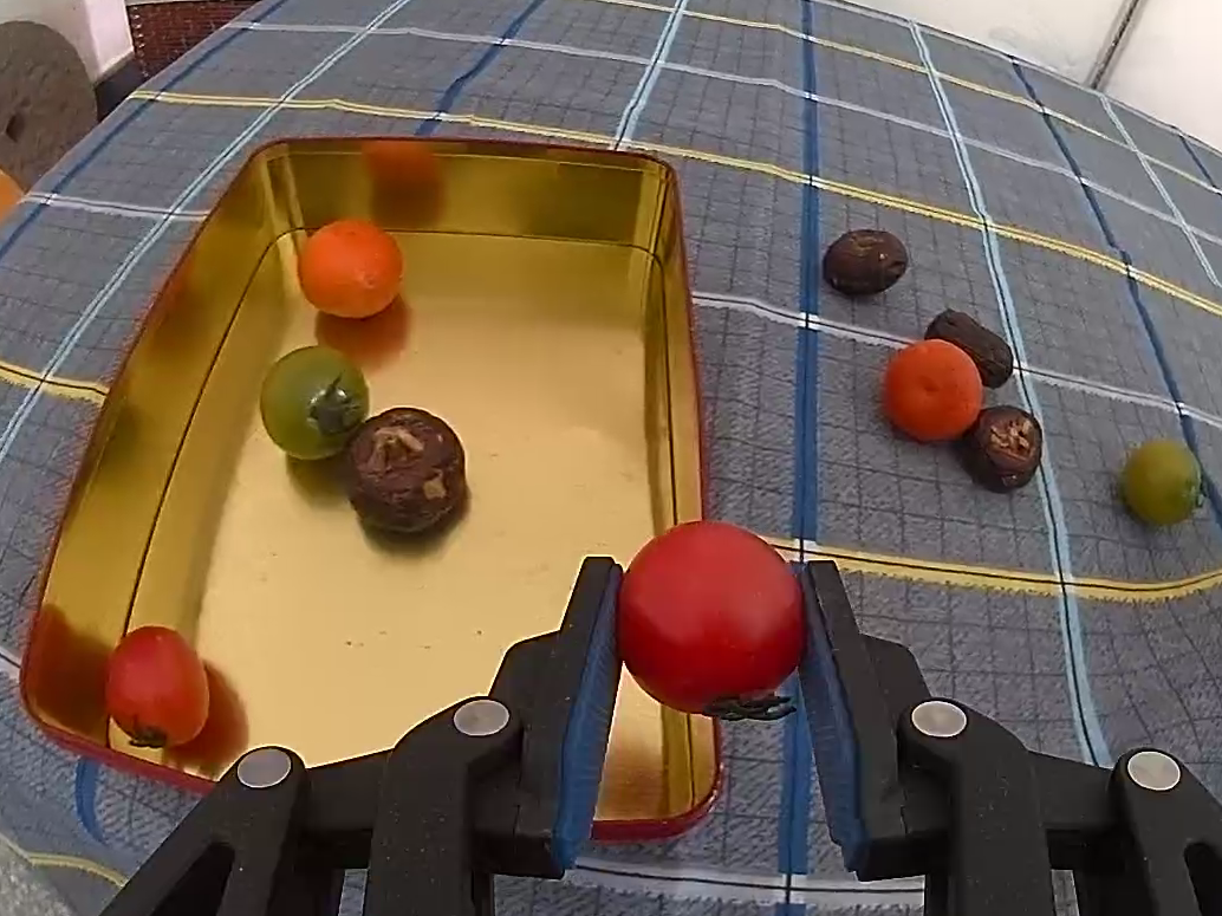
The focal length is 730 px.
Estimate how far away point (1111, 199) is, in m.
0.46
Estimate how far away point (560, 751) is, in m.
0.07
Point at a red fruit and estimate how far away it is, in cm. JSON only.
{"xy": [712, 622], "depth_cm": 10.4}
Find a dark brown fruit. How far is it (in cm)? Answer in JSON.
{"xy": [403, 456], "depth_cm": 20.0}
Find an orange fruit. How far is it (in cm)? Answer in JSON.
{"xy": [935, 392], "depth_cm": 25.6}
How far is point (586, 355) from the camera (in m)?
0.27
